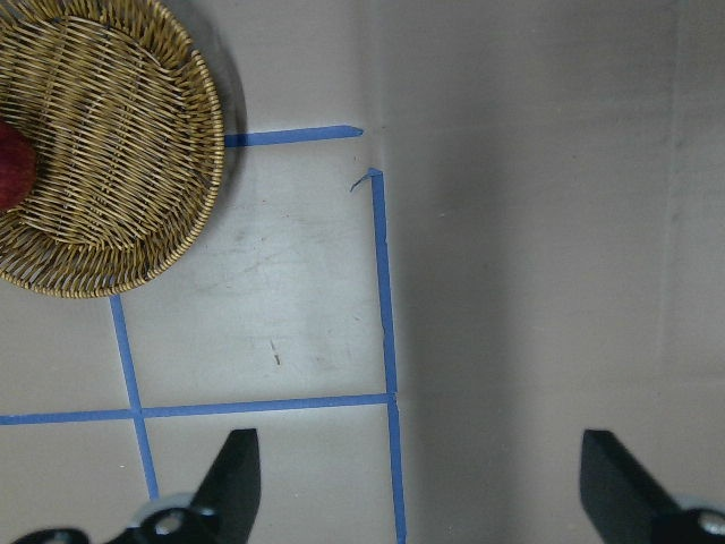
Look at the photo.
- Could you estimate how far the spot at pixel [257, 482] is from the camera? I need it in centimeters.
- 14 cm
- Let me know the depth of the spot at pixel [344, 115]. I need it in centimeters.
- 42 cm
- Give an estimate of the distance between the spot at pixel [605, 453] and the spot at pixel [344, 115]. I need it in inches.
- 14 in
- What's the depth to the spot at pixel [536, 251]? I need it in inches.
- 18 in
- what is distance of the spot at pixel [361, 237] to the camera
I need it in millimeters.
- 452 mm
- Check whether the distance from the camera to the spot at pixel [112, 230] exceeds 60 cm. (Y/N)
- N
